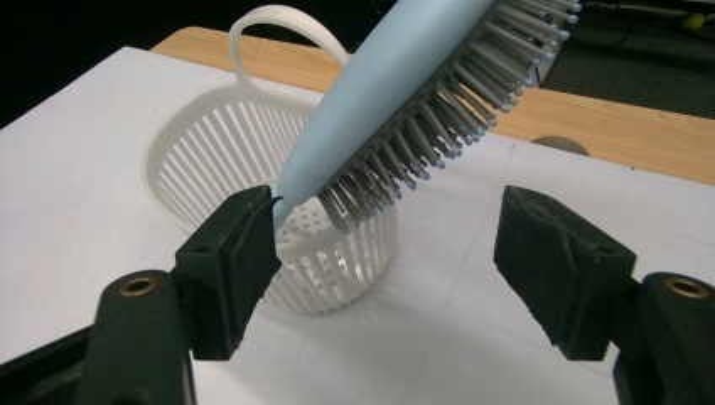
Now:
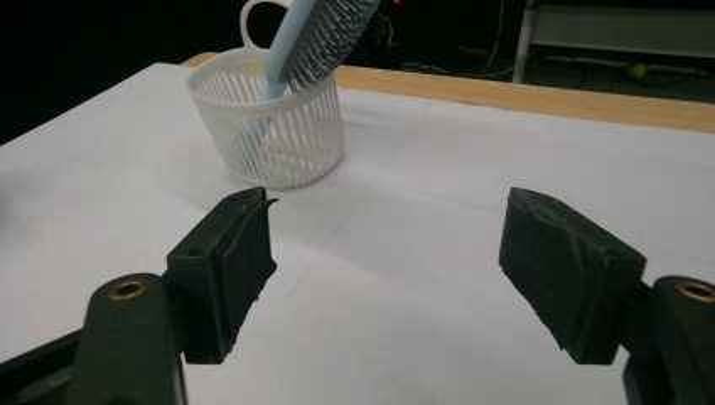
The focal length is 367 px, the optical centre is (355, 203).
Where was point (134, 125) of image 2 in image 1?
[91, 158]
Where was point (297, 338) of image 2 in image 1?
out of view
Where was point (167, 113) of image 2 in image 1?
[137, 139]
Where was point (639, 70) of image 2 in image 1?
[698, 21]
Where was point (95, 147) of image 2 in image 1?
[38, 196]
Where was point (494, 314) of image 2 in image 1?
out of view
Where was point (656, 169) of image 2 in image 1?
out of view
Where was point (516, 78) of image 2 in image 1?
hidden
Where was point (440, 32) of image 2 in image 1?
out of view
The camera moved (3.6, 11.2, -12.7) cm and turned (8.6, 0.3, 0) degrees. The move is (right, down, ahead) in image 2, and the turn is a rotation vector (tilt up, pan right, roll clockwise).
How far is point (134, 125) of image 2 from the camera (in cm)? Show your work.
In image 1: (91, 158)
Lens distortion: small
With the camera's turn undone = (91, 158) rotated by (-8.6, -0.3, 0) degrees = (90, 213)
Parallax in y = 213 - 125 = 88 px
Pixels from centre = 213 - 203 = 10 px
Depth = (focal length * move down - pixels from centre * move ahead) / parallax = (367 * 11.2 - 10 * (-12.7)) / 88 = (4110.4 - (-127)) / 88 = 4237.4 / 88 = 48.2 cm
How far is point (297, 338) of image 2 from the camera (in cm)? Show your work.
In image 1: out of view, so can't triangulate
Estimated depth: about 23.2 cm
